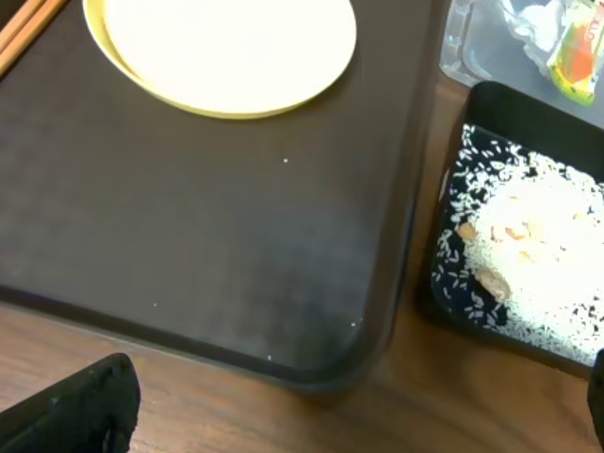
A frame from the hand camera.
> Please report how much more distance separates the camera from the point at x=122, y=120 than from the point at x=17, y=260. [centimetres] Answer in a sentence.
Taking the point at x=17, y=260 as the reference, the point at x=122, y=120 is farther away by 4.3 cm.
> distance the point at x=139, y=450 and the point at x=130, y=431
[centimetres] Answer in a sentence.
The distance of the point at x=139, y=450 from the point at x=130, y=431 is about 15.5 cm.
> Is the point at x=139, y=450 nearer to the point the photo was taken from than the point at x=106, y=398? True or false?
false
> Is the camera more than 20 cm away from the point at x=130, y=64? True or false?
true
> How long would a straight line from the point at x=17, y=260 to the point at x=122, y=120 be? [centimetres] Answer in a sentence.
The distance from the point at x=17, y=260 to the point at x=122, y=120 is 10.3 cm.
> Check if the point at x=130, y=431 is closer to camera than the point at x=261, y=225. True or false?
true
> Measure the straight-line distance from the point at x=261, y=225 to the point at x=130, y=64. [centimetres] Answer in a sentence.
The point at x=261, y=225 and the point at x=130, y=64 sit about 14.4 cm from each other.
